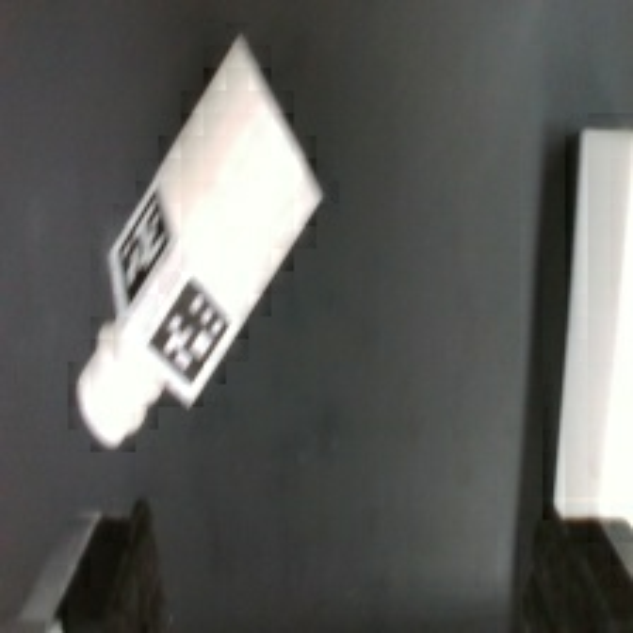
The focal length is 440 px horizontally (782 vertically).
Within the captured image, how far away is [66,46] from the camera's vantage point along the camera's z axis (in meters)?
0.167

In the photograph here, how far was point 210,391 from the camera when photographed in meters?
0.191

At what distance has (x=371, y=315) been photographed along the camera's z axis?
19.6 cm

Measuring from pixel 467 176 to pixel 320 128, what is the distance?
0.064 m

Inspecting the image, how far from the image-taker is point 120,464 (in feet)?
0.627

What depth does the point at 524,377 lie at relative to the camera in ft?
0.684

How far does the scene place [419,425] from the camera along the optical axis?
0.678 ft

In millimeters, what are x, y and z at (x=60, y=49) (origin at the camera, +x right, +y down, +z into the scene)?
(-97, -55, 167)

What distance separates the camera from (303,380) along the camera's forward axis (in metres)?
0.196

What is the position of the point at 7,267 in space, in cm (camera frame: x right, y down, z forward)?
(-12.3, -1.0, 17.5)

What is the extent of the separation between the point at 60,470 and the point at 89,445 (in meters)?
0.013

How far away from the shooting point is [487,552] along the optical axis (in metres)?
0.218

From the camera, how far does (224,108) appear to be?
142mm

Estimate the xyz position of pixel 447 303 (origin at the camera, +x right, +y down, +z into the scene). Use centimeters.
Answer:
(5.7, -0.2, 19.9)

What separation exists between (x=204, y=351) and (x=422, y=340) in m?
0.097

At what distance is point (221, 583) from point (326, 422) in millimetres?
64

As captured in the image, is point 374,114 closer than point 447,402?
Yes

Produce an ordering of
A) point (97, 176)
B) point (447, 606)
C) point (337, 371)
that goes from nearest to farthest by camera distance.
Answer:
point (97, 176) → point (337, 371) → point (447, 606)

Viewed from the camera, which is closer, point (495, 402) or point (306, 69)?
point (306, 69)

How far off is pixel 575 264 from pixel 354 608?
13.2 centimetres

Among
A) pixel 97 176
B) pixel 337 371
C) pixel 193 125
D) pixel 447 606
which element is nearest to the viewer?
pixel 193 125

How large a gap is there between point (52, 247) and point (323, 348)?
0.363 ft

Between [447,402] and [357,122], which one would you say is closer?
[357,122]
